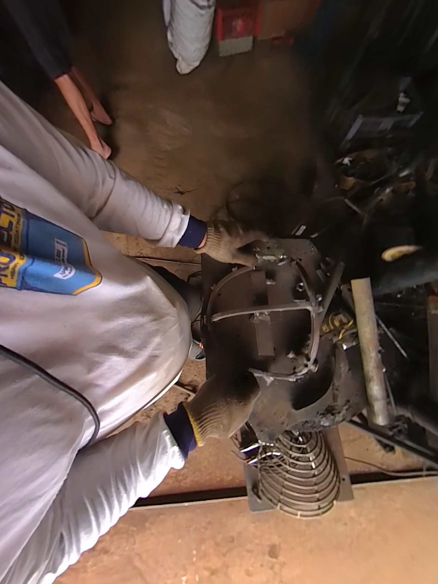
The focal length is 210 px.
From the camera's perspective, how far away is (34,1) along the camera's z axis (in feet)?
2.397

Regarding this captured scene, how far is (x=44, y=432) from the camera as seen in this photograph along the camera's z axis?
0.164 metres

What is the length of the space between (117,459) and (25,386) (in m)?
0.204

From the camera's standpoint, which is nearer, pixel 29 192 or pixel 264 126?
pixel 29 192

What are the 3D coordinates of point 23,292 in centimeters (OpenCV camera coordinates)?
(-14.2, 0.1, 15.1)

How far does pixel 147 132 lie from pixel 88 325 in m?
1.721

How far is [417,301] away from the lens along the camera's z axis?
3.433ft

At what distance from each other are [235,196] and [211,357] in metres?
1.248

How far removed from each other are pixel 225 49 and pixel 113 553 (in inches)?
119.56

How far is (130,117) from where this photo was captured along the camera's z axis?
58.16 inches

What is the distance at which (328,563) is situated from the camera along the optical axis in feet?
3.230

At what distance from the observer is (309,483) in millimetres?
542

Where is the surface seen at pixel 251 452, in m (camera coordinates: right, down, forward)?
(0.099, 0.494, 0.641)

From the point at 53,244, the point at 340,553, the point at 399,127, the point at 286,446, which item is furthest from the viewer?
the point at 399,127

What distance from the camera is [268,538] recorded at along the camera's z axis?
1006 mm

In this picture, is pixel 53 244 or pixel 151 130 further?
pixel 151 130

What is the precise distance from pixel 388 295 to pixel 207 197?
124.2 cm

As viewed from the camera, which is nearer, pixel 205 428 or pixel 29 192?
pixel 29 192

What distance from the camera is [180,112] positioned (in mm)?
1449

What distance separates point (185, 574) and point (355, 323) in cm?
147.8

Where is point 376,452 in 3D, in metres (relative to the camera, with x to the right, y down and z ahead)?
(0.776, 0.793, 1.030)

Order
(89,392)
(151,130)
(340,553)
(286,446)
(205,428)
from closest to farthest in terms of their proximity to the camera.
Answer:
(89,392)
(205,428)
(286,446)
(340,553)
(151,130)

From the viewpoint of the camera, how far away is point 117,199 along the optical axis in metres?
0.317
